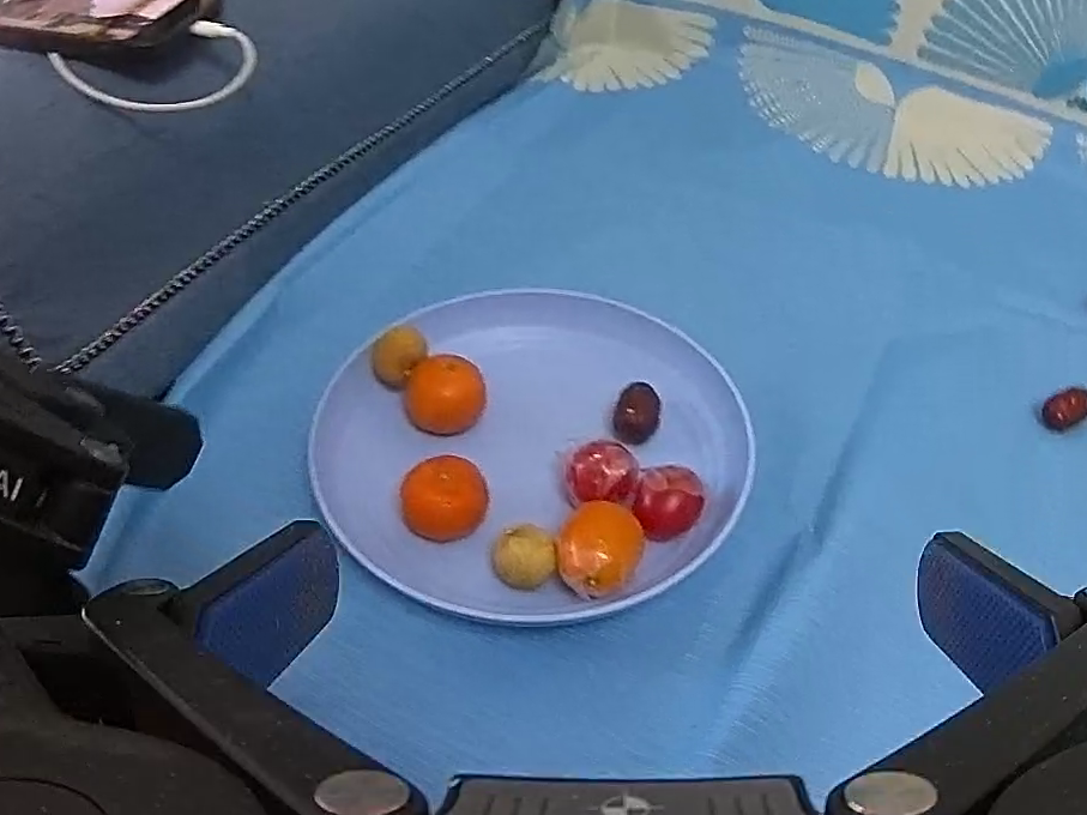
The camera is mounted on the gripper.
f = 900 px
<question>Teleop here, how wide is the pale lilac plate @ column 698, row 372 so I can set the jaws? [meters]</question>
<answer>About 0.196 m.</answer>
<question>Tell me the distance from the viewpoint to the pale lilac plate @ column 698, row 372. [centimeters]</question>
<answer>43.7 cm or so.</answer>
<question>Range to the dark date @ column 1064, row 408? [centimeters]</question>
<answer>Around 43.6 cm.</answer>
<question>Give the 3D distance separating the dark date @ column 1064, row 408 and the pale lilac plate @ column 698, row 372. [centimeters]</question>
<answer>Roughly 19.8 cm.</answer>
